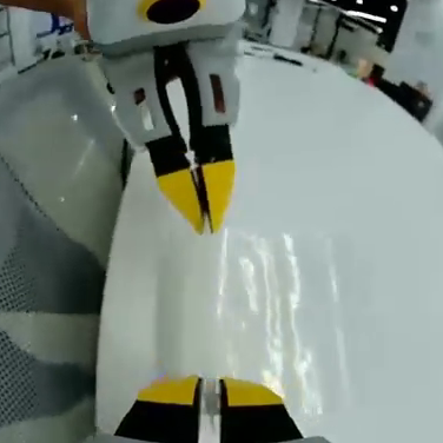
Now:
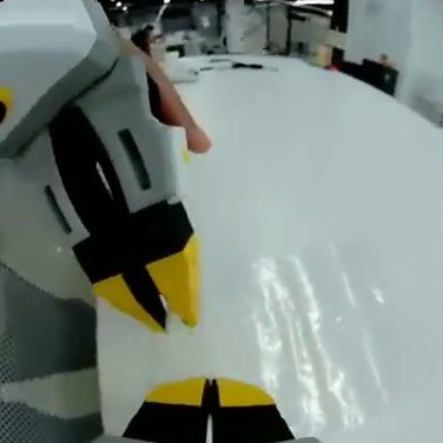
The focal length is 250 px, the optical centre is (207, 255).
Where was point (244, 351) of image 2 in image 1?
[223, 312]
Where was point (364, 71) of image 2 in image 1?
[400, 93]
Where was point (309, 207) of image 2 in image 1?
[313, 200]
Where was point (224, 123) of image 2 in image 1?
[251, 105]
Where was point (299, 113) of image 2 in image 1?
[325, 115]
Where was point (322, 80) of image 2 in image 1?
[356, 90]
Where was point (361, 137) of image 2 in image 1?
[379, 151]
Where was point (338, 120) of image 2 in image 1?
[361, 131]
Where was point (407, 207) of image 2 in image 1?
[406, 226]
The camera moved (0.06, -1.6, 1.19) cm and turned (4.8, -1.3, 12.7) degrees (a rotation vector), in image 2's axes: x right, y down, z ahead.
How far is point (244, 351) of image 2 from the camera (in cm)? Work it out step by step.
Same point in image 1: (223, 312)
Lens distortion: too large to triangulate
Estimated depth ≈ 18.1 cm
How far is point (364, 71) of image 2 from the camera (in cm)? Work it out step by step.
Same point in image 1: (400, 93)
Lens distortion: too large to triangulate
Estimated depth ≈ 148.0 cm
